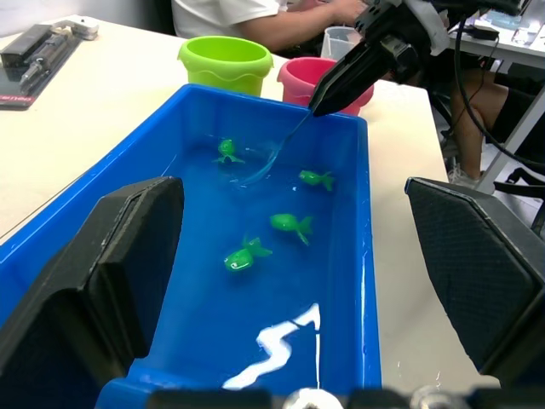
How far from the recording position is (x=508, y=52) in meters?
1.013

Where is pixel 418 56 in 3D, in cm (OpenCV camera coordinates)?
(11.4, -11.3, 25.9)

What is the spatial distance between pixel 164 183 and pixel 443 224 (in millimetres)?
68

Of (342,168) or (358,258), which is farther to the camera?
(342,168)

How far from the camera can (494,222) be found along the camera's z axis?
0.064m

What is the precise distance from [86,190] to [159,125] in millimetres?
100

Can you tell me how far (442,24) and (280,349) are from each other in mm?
264

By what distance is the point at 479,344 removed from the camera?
6.7 cm

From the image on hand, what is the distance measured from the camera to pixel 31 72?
47.7 centimetres

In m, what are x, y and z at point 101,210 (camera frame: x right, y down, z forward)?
(-0.035, 0.002, 0.068)

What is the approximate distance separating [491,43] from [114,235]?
127.4 centimetres

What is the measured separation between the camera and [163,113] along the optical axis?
0.295 metres

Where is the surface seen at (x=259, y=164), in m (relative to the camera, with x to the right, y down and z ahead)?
(-0.015, -0.040, 0.363)

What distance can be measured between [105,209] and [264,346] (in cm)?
17.3

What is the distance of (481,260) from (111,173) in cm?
23.0

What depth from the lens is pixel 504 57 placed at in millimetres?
1026

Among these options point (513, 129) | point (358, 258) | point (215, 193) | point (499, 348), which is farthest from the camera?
point (513, 129)

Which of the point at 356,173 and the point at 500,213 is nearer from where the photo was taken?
the point at 500,213

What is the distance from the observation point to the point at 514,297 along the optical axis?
0.191ft

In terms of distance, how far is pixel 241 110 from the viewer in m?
0.341

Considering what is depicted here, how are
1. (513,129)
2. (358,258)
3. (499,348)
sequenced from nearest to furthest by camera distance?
(499,348)
(358,258)
(513,129)

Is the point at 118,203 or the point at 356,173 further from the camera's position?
the point at 356,173

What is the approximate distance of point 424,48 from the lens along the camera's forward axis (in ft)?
0.851
